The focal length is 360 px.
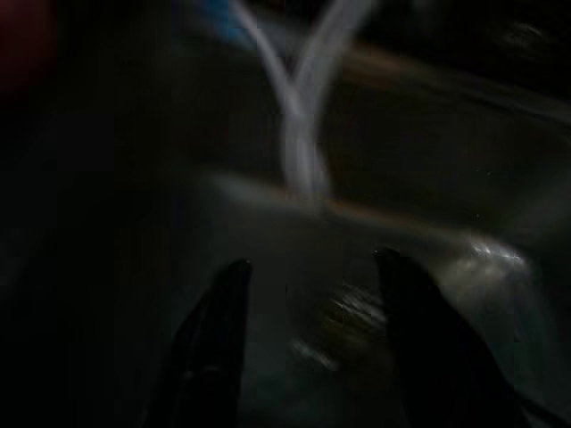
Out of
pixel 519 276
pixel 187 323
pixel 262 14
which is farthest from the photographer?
pixel 519 276

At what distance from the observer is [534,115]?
0.360m

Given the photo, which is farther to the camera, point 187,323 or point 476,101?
point 476,101

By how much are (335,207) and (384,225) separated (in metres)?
0.069

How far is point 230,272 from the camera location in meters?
0.097

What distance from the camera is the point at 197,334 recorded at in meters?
0.072

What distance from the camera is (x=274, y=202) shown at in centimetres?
44.9

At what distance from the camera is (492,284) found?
1.497ft

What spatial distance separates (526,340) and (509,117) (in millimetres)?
254

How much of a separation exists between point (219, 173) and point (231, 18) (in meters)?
0.175

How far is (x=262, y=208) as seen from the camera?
44.1 cm

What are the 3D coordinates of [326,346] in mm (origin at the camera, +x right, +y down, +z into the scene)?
(40, 143, 367)

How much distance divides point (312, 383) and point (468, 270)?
0.841 ft

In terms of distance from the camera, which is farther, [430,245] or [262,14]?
[430,245]

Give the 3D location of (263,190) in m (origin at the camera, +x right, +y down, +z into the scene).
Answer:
(-0.030, -0.020, 0.452)

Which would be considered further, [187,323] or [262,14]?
[262,14]

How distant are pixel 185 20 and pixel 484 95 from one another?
0.956ft

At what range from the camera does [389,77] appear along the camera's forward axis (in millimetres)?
351

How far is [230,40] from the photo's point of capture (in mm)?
329

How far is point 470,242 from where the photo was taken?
47.0cm

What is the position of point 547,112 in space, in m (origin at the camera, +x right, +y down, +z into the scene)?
(0.259, -0.093, 0.360)

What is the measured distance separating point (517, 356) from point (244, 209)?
0.354 metres

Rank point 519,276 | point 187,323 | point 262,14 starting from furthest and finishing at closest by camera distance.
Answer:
point 519,276
point 262,14
point 187,323
